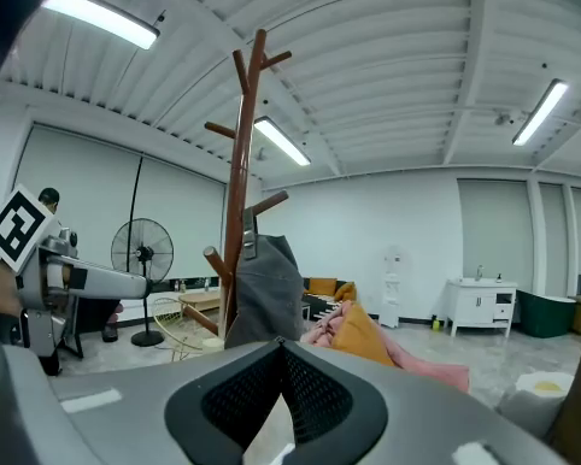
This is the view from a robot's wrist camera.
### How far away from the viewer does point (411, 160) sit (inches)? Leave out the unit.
108.1

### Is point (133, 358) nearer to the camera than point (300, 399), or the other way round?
point (300, 399)

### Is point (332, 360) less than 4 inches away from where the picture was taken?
Yes

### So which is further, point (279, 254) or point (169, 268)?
point (169, 268)

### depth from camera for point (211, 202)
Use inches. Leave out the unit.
133.4

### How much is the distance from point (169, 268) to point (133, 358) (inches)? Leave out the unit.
44.3

